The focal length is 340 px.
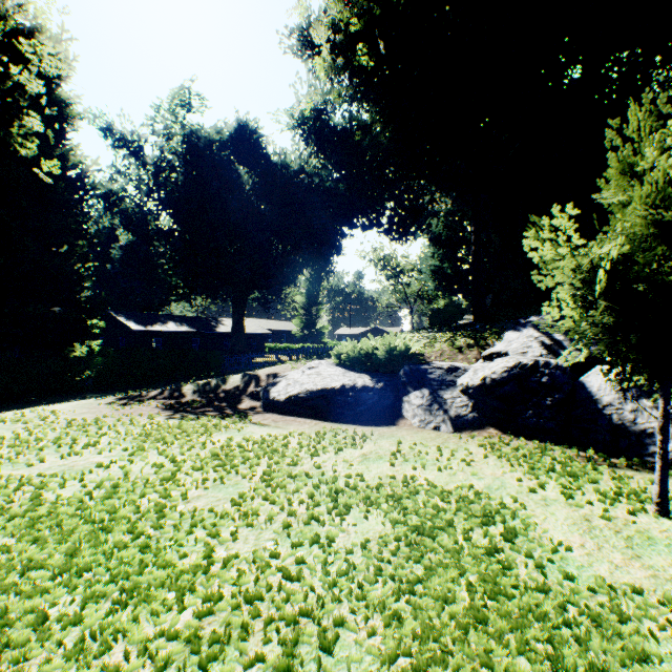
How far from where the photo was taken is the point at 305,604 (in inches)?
102

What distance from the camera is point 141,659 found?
84.9 inches

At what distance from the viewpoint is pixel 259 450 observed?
626cm

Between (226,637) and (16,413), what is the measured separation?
396 inches

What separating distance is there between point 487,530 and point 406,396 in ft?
17.2

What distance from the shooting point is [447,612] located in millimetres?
2611

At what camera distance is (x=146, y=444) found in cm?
655

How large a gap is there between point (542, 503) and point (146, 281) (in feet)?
127

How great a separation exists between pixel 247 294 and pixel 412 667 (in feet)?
138

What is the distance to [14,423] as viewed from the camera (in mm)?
7871

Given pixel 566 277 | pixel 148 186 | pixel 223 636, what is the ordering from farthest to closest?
pixel 148 186 → pixel 566 277 → pixel 223 636

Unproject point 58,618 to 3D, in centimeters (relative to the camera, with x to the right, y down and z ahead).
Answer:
(-204, 208, 247)

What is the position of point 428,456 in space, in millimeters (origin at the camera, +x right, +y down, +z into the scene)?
(1703, 2203, 6156)

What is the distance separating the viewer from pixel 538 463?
588 cm

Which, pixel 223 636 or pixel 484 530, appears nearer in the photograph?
pixel 223 636

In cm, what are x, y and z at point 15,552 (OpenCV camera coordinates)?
(-313, 211, 327)

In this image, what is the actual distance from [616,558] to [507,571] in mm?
1219

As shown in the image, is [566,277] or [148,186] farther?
[148,186]

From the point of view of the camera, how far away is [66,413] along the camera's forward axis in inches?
356

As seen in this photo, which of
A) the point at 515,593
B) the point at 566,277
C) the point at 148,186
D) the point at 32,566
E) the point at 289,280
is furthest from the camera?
the point at 289,280

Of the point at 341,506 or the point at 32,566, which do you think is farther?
the point at 341,506

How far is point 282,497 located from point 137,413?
665 centimetres

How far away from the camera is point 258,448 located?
20.4 feet
